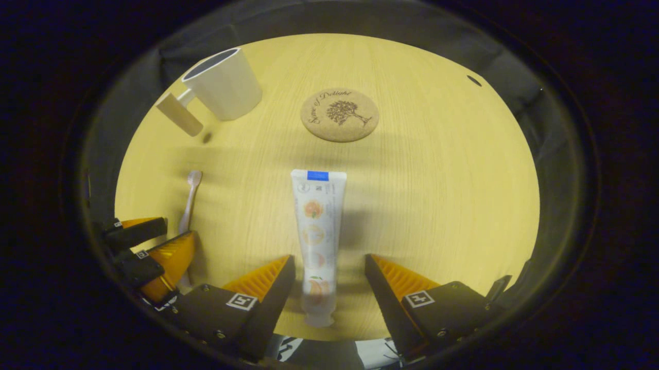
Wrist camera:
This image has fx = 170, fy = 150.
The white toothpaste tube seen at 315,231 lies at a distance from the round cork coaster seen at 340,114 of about 5.8 inches.
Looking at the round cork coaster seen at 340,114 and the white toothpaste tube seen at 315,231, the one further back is the round cork coaster.
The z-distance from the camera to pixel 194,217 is 6.1 inches.
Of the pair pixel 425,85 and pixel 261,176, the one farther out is pixel 425,85.
